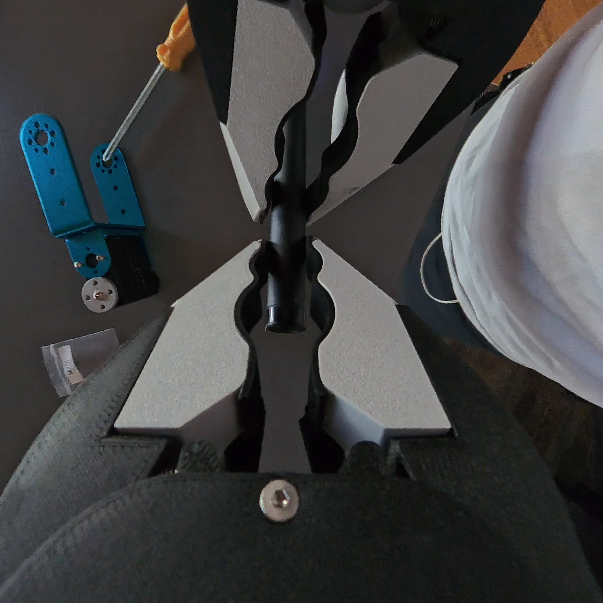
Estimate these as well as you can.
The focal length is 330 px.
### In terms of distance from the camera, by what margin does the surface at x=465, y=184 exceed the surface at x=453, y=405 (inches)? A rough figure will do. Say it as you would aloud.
Eight inches.

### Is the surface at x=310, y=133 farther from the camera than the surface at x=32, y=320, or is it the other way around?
The surface at x=32, y=320.

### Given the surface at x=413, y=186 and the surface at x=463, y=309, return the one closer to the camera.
The surface at x=413, y=186.

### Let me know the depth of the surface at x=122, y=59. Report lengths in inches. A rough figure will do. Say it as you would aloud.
Eight inches.

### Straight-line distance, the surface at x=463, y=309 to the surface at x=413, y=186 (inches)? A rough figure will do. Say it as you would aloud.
Eight inches.

